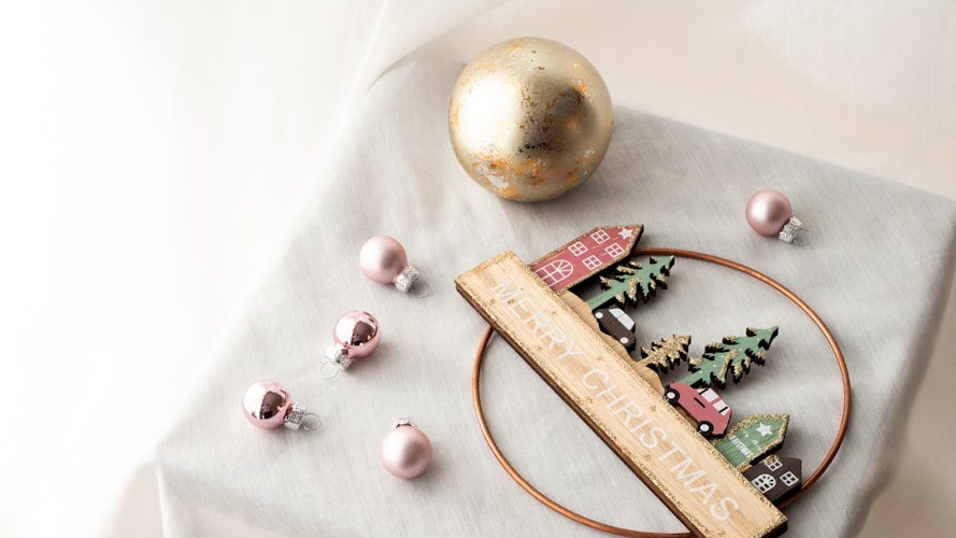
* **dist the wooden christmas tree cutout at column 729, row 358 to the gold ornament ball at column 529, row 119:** 164 mm.
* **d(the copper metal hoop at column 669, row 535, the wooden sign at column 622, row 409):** 70 mm.
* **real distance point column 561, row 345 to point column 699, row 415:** 79 mm.
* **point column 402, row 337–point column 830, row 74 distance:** 409 mm.
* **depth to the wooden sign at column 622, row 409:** 930 mm.
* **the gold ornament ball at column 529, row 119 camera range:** 986 mm.
